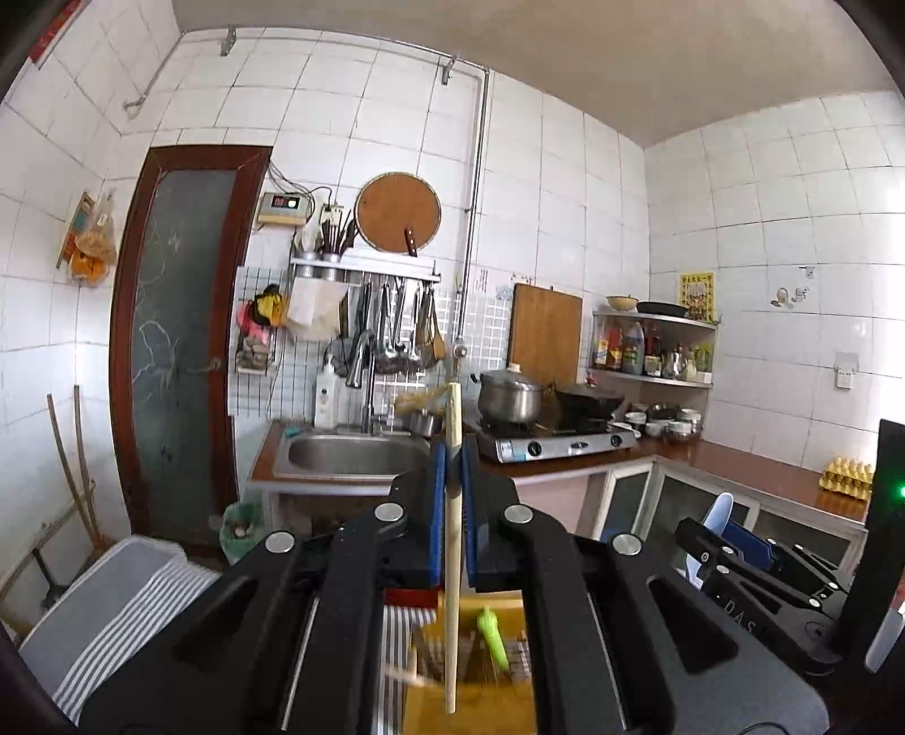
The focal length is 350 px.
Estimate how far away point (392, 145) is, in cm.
132.7
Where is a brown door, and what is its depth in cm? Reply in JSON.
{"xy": [169, 340], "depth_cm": 108.0}
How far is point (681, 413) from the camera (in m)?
1.583
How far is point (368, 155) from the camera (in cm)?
129.5
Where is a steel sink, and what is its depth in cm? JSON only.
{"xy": [349, 453], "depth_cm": 107.0}
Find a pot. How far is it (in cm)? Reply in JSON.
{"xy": [510, 396], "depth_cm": 119.5}
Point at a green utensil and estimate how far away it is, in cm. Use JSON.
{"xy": [491, 639], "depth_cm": 23.7}
